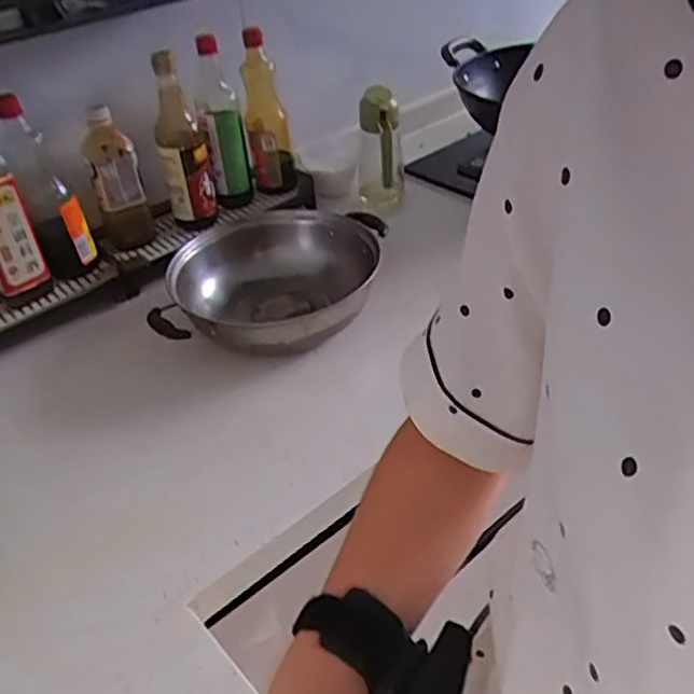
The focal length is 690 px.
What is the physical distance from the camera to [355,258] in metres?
0.888

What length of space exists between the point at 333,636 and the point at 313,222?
0.639 m

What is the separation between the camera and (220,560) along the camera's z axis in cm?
62.8

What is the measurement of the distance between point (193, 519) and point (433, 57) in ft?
3.671

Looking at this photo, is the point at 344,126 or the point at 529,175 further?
the point at 344,126

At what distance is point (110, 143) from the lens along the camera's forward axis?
2.847ft

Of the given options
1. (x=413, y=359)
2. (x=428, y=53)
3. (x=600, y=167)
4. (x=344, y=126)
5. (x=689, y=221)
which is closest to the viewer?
(x=689, y=221)

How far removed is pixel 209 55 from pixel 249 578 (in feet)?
2.147

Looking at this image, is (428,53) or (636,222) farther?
(428,53)

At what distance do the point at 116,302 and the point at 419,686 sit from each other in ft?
2.324

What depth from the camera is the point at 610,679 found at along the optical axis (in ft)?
0.724

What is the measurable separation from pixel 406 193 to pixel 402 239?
7.3 centimetres

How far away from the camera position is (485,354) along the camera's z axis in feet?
1.086

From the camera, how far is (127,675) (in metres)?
0.550

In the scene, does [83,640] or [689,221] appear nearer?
[689,221]

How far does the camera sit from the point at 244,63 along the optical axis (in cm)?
96.7

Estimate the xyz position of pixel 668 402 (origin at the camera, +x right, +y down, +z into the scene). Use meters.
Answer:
(0.091, 0.016, 0.197)

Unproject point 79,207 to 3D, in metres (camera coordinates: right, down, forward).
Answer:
(-0.344, -0.179, 0.889)

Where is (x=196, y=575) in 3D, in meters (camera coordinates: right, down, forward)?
(-0.134, 0.204, 0.618)

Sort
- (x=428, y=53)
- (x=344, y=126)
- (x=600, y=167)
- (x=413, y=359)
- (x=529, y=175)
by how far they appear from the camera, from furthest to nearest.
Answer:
1. (x=428, y=53)
2. (x=344, y=126)
3. (x=413, y=359)
4. (x=529, y=175)
5. (x=600, y=167)

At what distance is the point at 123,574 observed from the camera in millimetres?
624

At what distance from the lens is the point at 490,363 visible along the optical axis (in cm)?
33.1

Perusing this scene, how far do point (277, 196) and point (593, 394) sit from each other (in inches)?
34.24
